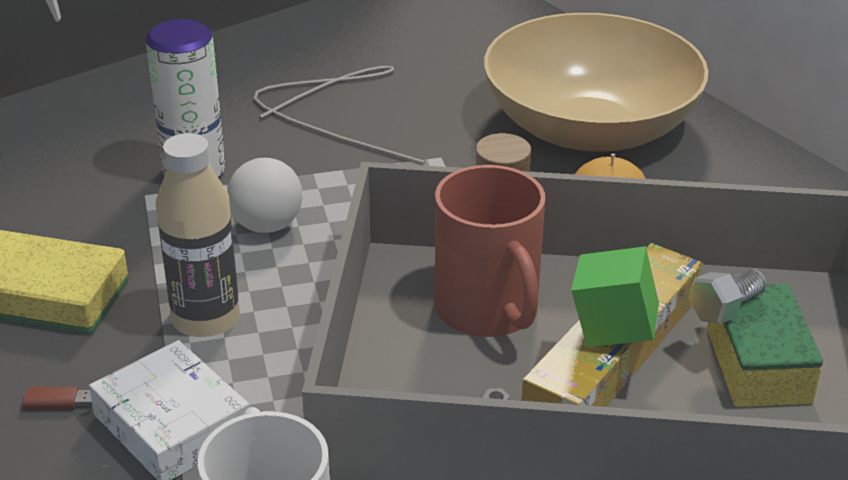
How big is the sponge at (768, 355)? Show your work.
Physical span ≈ 7.8 cm
Endpoints: (748, 300), (786, 404)
Span in pixels = √((786 − 748)² + (404 − 300)²) = 111 px
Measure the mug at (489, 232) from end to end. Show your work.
Physical span ≈ 12.4 cm
Endpoints: (488, 336), (490, 165)
Span in pixels = √((490 − 488)² + (336 − 165)²) = 171 px
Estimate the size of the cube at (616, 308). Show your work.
Physical span ≈ 6.3 cm
Endpoints: (609, 251), (621, 343)
Span in pixels = √((621 − 609)² + (343 − 251)²) = 93 px
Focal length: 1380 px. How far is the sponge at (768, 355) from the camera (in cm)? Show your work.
Depth = focal length × physical span / span in pixels = 1380 × 7.8 / 111 = 97.0 cm
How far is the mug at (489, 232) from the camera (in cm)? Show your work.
Depth = focal length × physical span / span in pixels = 1380 × 12.4 / 171 = 100.1 cm
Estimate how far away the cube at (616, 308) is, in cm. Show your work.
Depth = focal length × physical span / span in pixels = 1380 × 6.3 / 93 = 93.5 cm
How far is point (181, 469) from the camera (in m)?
0.895
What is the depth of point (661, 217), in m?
1.053
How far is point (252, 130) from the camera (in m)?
1.239
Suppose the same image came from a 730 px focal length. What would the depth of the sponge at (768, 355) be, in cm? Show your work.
Depth = focal length × physical span / span in pixels = 730 × 7.8 / 111 = 51.3 cm
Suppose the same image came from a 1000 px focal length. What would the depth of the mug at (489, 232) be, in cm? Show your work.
Depth = focal length × physical span / span in pixels = 1000 × 12.4 / 171 = 72.5 cm
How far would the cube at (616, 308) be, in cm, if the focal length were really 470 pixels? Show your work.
Depth = focal length × physical span / span in pixels = 470 × 6.3 / 93 = 31.8 cm
